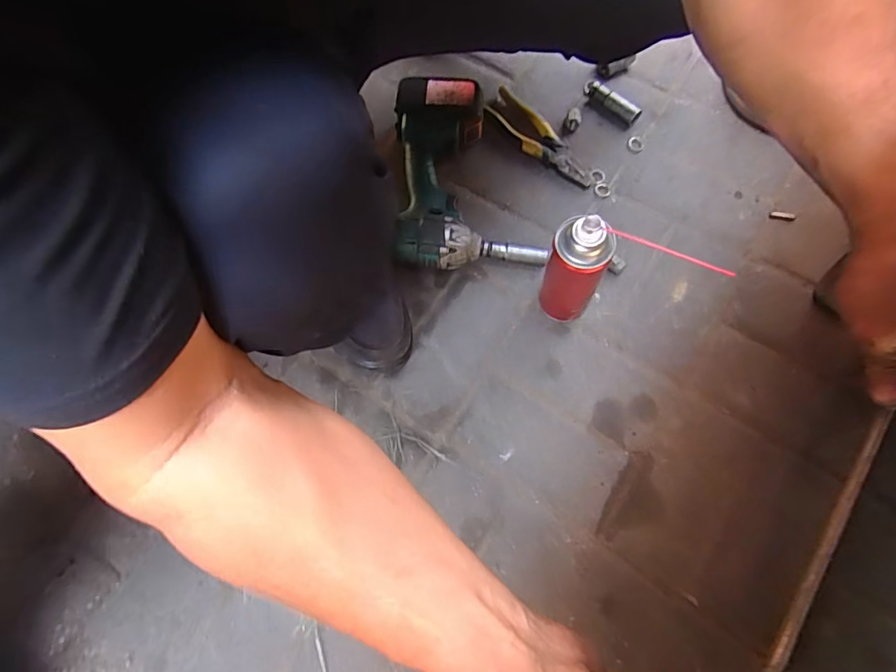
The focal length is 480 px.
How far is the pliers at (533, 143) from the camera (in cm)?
66.1
